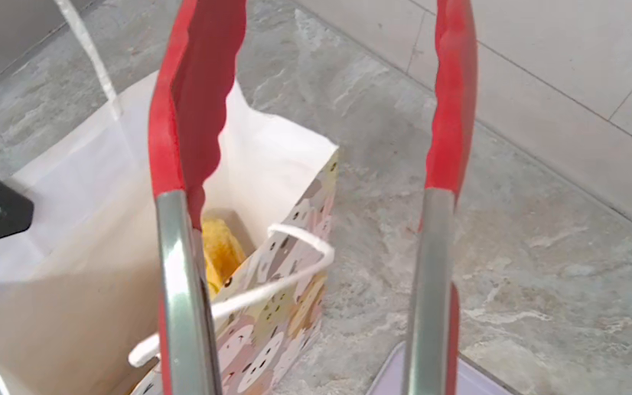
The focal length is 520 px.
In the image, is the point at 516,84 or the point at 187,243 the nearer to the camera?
the point at 187,243

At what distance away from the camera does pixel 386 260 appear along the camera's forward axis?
0.562 meters

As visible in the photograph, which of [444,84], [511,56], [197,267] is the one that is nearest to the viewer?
[197,267]

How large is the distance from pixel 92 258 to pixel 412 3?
490 mm

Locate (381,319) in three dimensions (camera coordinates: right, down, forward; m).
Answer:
(0.067, 0.122, 0.525)

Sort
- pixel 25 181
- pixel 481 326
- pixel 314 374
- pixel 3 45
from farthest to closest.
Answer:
1. pixel 3 45
2. pixel 481 326
3. pixel 314 374
4. pixel 25 181

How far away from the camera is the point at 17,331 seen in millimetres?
295

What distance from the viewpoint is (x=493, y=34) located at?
0.621 m

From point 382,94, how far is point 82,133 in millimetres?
448

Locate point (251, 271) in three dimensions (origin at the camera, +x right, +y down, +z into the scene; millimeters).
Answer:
(-33, 37, 259)

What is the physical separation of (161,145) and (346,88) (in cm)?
59.1

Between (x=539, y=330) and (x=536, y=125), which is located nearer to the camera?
(x=539, y=330)

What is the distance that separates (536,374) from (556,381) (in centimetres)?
2.1

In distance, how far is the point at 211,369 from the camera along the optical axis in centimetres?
8.3

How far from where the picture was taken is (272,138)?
299 millimetres

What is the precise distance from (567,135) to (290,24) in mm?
373

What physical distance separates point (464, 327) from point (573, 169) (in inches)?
9.93

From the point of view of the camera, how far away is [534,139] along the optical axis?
662 mm

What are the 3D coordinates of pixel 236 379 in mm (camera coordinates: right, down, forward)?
(-54, 114, 328)

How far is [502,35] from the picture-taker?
614 millimetres

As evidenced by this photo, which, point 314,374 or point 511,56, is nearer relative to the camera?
point 314,374

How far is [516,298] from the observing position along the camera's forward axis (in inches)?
21.61

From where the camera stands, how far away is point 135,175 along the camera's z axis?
0.330 metres
